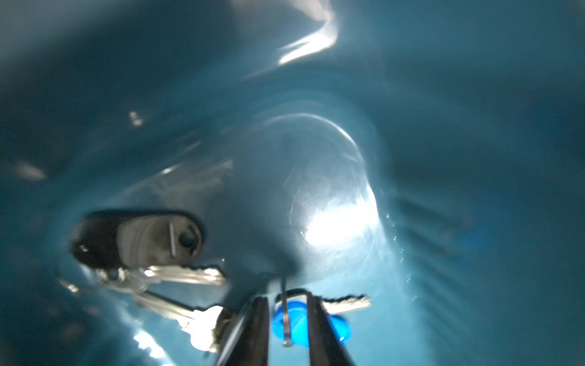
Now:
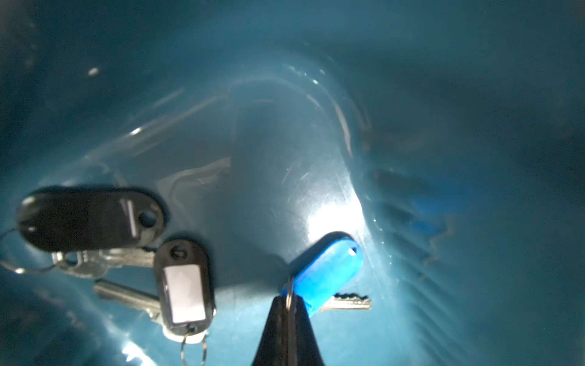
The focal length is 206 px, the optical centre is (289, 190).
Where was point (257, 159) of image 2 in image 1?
[286, 184]
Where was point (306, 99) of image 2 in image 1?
[334, 132]
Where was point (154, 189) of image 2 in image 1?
[192, 212]
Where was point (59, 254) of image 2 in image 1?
[103, 270]
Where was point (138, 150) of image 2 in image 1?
[180, 177]
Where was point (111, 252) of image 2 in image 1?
[149, 268]
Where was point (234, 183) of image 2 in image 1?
[265, 206]
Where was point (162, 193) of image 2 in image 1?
[199, 215]
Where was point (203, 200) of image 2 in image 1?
[236, 221]
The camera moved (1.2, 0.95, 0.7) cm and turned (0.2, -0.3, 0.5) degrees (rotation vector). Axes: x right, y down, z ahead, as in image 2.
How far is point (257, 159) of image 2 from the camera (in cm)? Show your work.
Same point in image 1: (286, 184)
Lens distortion: small
With the camera's turn undone = (286, 184) rotated by (-0.2, 0.3, -0.5) degrees = (287, 185)
Disparity in x = 287 − 257 = 30 px
Pixels from centre = 287 − 289 = -2 px
Depth = (focal length × move right − pixels from centre × move ahead) / disparity = (206 × 1.2 − (-2) × 0.7) / 30 = (247.2 − (-1.4)) / 30 = 248.6 / 30 = 8.3 cm
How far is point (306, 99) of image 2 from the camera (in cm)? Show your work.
Same point in image 1: (334, 132)
Lens distortion: small, but non-square pixels can throw off triangulation
Depth ≈ 7.3 cm
